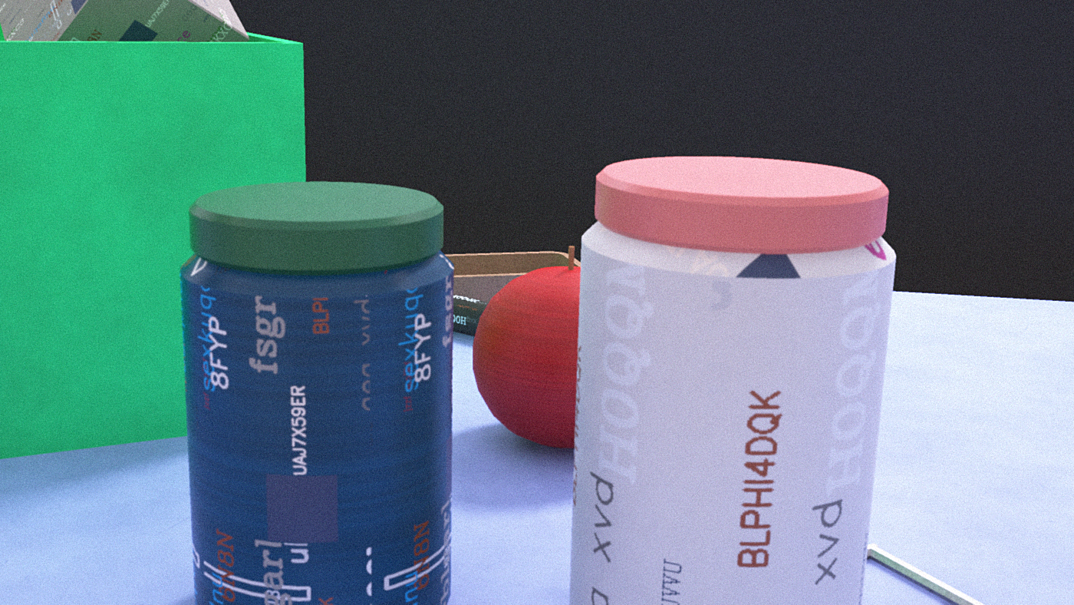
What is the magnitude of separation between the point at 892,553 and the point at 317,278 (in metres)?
0.240

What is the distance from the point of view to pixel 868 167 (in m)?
1.001

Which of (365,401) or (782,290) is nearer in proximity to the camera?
(782,290)

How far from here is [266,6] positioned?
1046mm

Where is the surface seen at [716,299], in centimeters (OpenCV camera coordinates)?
(4.6, -0.1, 32.1)

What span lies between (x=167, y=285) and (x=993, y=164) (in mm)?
695

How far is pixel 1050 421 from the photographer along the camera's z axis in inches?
23.60

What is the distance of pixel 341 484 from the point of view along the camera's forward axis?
35.2 cm

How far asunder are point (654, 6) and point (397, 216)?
2.280ft

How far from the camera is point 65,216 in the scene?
509mm

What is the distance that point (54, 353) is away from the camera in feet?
1.704

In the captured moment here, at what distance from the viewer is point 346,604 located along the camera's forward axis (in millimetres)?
361

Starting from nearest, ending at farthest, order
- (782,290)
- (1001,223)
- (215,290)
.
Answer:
(782,290), (215,290), (1001,223)

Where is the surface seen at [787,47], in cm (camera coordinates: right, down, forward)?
(19.8, -20.1, 98.9)

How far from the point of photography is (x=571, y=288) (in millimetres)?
523

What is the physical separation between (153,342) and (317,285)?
0.224m

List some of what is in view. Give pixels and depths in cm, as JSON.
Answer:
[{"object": "jar", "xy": [319, 395], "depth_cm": 34.4}]

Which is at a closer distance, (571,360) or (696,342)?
(696,342)
